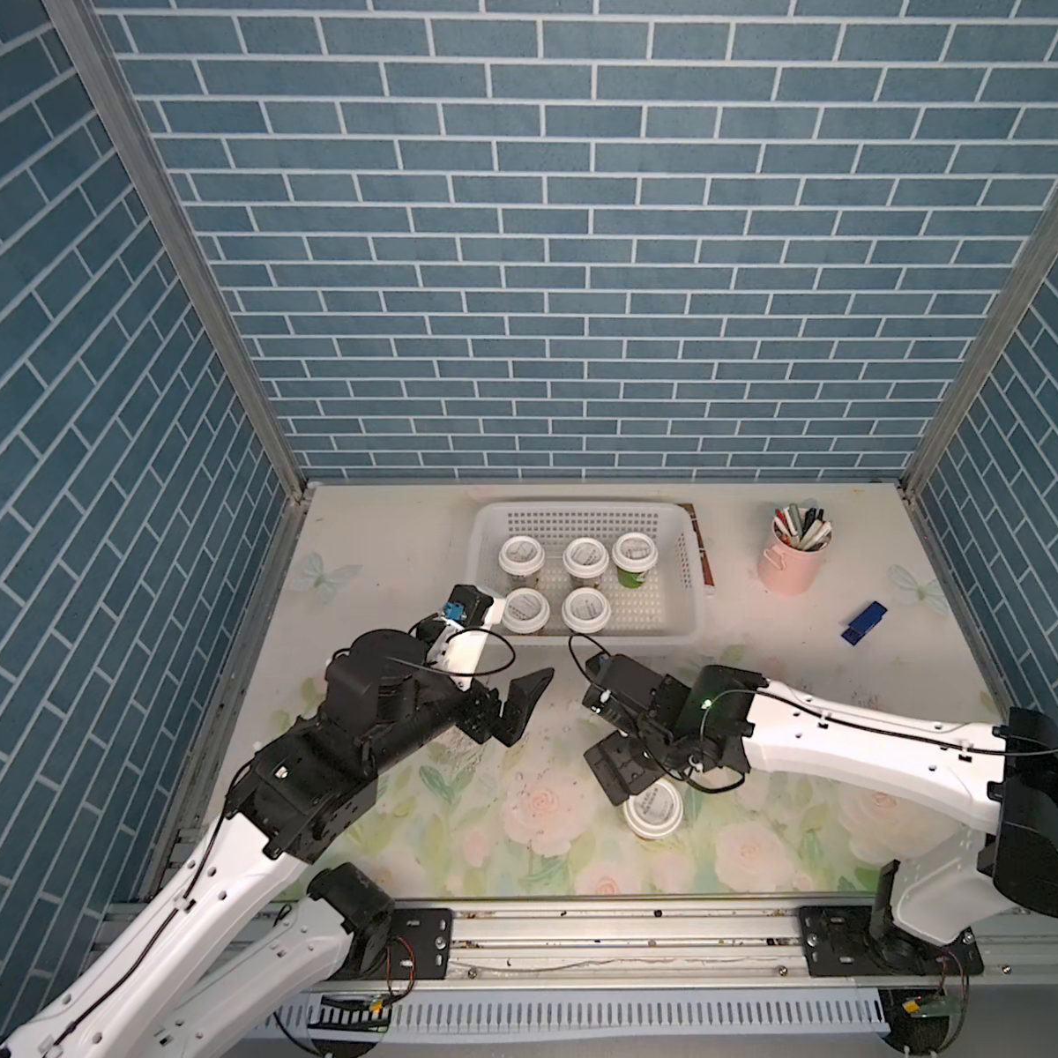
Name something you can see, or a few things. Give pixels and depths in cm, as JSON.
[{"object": "yogurt cup", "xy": [522, 557], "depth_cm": 102.3}, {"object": "pens in holder", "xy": [809, 530], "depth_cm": 102.6}, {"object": "blue clip", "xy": [874, 612], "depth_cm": 103.0}, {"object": "pink pen holder cup", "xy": [789, 566], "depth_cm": 101.4}, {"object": "red chopsticks packet", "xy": [709, 569], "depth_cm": 109.4}]
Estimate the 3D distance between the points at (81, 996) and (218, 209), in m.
0.890
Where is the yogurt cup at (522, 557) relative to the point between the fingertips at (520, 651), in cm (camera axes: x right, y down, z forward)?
-2.8, -9.0, 33.0
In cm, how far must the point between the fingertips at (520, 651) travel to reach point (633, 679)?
14.3
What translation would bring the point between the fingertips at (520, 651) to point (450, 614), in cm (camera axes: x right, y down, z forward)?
-4.9, -5.4, -12.9
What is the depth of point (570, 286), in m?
0.963
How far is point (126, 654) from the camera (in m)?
0.806
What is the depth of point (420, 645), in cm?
52.6
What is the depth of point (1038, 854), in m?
0.410
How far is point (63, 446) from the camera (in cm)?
70.2
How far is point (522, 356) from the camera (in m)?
1.063
